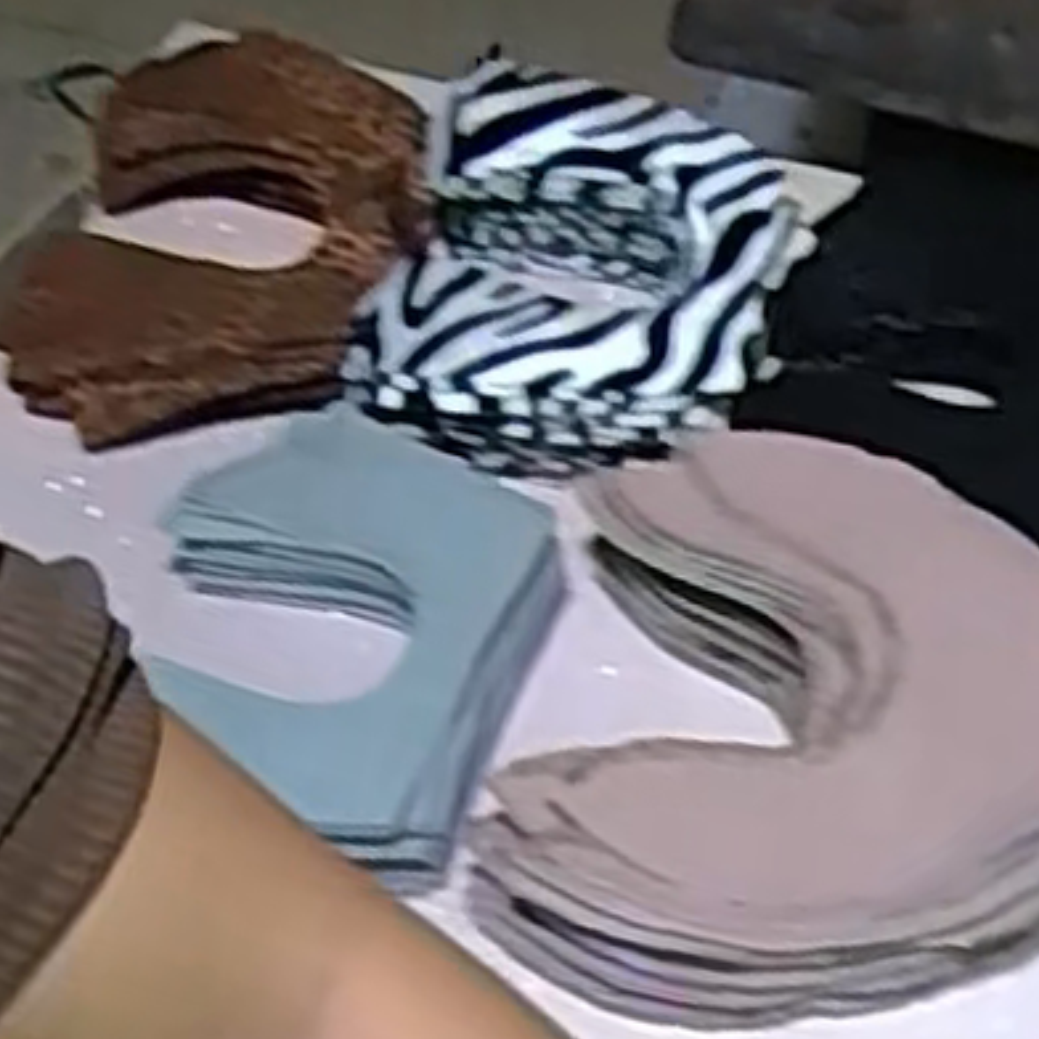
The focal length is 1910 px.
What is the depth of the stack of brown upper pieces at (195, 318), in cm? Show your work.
Edges: (291, 39), (97, 452)
Physical size ≈ 17.2 cm
Size in pixels = sqrt((291 - 97)^2 + (452 - 39)^2) = 456 px
Distance = focal length * physical size / size in pixels = 1910 * 17.2 / 456 = 72.0 cm
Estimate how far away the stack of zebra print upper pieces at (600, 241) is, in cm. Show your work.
Edges: (654, 97), (503, 475)
Physical size ≈ 14.8 cm
Size in pixels = sqrt((654 - 503)^2 + (475 - 97)^2) = 407 px
Distance = focal length * physical size / size in pixels = 1910 * 14.8 / 407 = 69.5 cm
